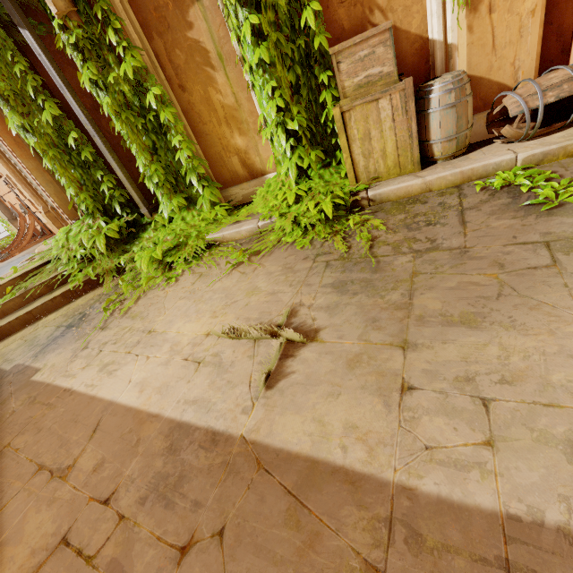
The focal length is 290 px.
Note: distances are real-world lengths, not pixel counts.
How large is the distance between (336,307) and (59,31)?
489 centimetres

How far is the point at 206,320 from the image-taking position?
9.16ft

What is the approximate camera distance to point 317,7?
313 centimetres

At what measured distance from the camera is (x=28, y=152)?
5.01 meters

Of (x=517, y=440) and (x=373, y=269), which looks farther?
(x=373, y=269)

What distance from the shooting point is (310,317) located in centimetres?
230

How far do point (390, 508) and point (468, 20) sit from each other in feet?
14.3

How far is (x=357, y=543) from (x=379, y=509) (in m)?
0.15

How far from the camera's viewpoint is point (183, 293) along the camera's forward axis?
3449 millimetres

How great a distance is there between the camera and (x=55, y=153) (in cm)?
469

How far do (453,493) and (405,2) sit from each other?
4.58 meters

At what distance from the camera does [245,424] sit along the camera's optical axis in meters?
1.74

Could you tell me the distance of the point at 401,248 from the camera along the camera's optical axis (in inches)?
102

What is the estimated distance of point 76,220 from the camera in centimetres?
560

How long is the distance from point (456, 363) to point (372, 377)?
45cm

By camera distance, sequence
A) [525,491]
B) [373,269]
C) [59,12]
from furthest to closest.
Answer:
[59,12] > [373,269] > [525,491]

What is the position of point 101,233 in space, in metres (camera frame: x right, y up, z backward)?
(-3.16, 0.91, -4.89)

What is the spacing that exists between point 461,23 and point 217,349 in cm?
415

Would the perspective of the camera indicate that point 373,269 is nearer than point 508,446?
No

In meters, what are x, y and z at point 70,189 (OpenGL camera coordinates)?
(-3.82, 1.72, -5.06)

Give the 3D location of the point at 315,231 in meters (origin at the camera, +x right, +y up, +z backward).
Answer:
(0.33, 0.62, -3.21)

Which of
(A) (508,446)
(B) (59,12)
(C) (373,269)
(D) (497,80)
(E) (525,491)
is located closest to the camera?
(E) (525,491)

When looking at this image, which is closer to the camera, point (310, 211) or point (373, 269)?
point (373, 269)
